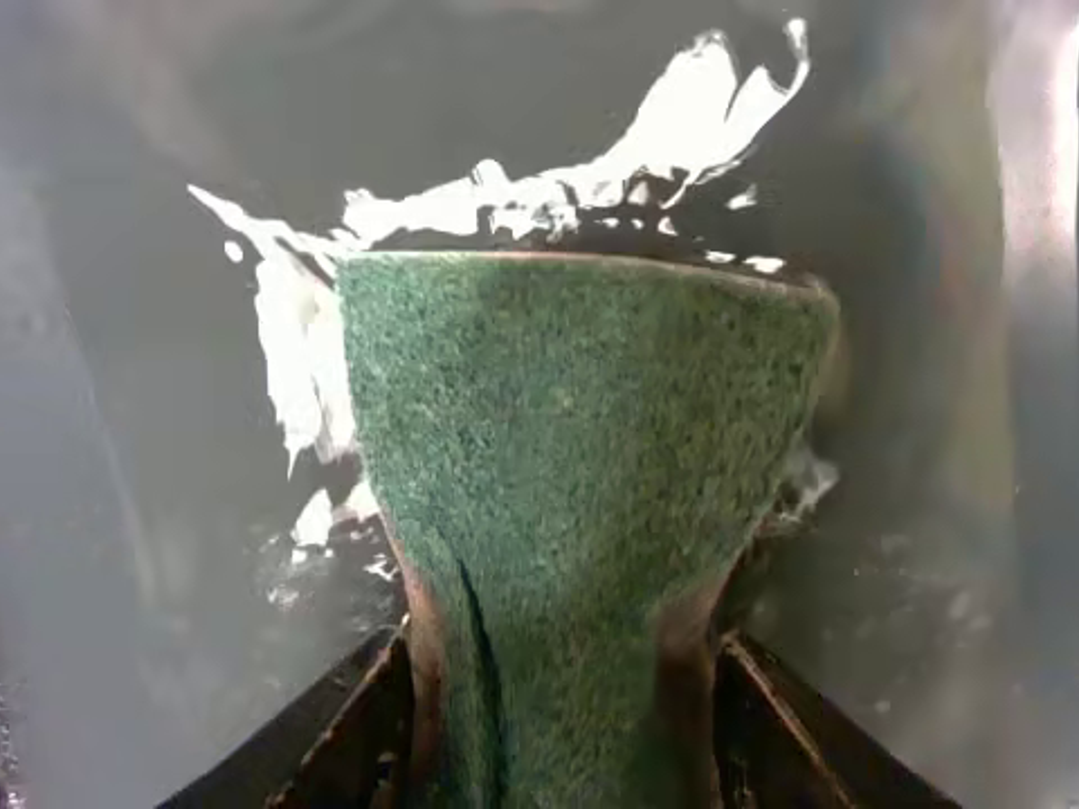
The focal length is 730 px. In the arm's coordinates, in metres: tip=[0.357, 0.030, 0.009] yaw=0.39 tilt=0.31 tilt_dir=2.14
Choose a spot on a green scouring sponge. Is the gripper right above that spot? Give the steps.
Green scouring sponge: pixel (567, 470)
Where the gripper would land: (558, 669)
Error right in the picture ≈ 0.002 m
Error up in the picture ≈ 0.029 m
Picture right, in the arm's axes = (cos(yaw), sin(yaw)) = (cos(0.39), sin(0.39)) = (0.925, 0.380)
Picture up, in the arm's axes = (-sin(yaw), cos(yaw)) = (-0.380, 0.925)
Move = error right · picture right + error up · picture up = 0.002 · (0.925, 0.380) + 0.029 · (-0.380, 0.925) = (-0.009, 0.028) m
Target = tip + move = (0.357, 0.030) + (-0.009, 0.028) = (0.348, 0.058) m
Length of the move = √((-0.009)² + 0.028²) = 0.029 m
Lined up (within 0.02 m)? 0.029 ≥ 0.02, so no
